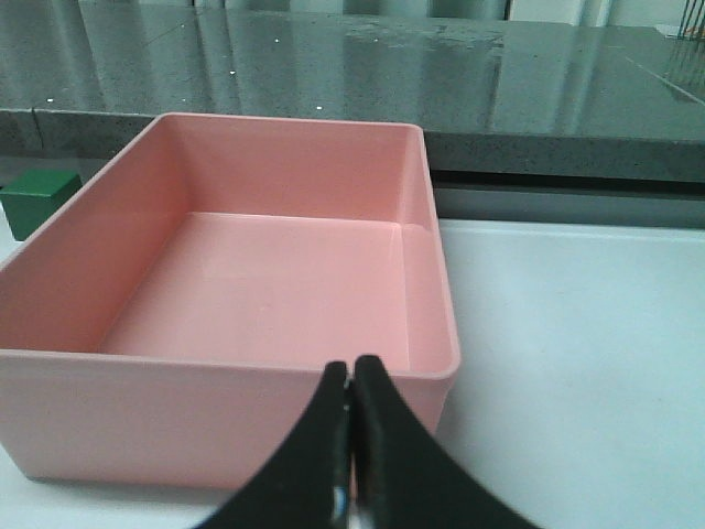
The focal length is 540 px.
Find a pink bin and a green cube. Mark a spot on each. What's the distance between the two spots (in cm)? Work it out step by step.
Pink bin: pixel (238, 254), depth: about 47.9 cm
Green cube: pixel (38, 193), depth: about 47.8 cm
Difference across the image: about 18.3 cm
Depth difference = 47.9 - 47.8 = 0.1 cm
Total distance = sqrt(difference across the image^2 + depth difference^2) = sqrt(18.3^2 + 0.1^2) = 18.3 cm
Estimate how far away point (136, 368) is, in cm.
23.8
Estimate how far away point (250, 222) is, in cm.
52.8
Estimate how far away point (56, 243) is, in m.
0.328
